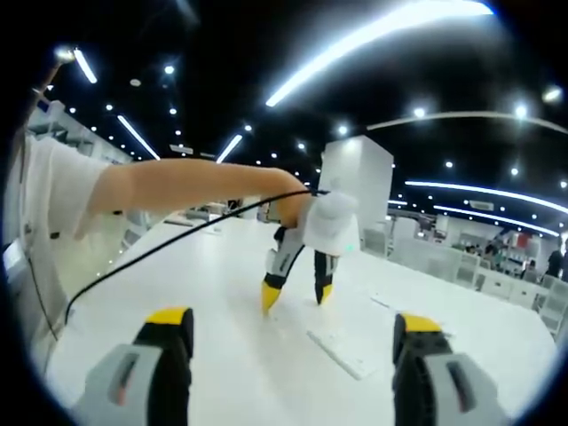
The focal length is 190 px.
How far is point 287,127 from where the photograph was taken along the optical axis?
3.326m

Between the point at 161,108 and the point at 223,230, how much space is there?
3.698m

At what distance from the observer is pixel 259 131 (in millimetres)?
3629

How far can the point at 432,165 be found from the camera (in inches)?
123.70

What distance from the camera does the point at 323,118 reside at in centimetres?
282.0

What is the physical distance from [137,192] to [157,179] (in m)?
0.039

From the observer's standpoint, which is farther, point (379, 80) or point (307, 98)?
point (307, 98)

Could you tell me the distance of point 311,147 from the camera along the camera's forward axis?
400.4 centimetres

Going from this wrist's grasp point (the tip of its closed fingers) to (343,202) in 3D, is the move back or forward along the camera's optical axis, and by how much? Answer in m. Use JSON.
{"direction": "forward", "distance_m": 0.083}

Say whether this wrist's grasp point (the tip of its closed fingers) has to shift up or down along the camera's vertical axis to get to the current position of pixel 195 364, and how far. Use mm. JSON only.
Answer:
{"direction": "down", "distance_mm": 85}

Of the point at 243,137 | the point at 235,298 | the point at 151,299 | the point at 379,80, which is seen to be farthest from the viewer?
the point at 243,137

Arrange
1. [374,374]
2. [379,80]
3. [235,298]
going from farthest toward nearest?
[379,80], [235,298], [374,374]

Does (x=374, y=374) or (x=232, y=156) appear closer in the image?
(x=374, y=374)

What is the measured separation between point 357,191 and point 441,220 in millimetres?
4131

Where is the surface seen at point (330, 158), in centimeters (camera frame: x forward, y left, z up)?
(326.2, -74.9, 123.6)

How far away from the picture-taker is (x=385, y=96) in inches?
73.19

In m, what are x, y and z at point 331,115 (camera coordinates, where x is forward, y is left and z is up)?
(2.691, -0.690, 1.825)

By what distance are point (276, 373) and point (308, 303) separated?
0.196 meters

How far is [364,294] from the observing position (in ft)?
1.440

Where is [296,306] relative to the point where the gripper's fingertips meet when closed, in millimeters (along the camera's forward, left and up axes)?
(195, -1, -94)

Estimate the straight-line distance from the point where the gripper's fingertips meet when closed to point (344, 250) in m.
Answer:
0.120

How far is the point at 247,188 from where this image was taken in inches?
10.57

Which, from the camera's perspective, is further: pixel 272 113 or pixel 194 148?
pixel 194 148

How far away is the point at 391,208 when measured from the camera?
4892 mm

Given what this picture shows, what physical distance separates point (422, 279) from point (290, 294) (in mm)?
710

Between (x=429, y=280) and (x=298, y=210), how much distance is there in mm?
832

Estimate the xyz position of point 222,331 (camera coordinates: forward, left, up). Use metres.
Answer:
(0.204, 0.088, -0.138)
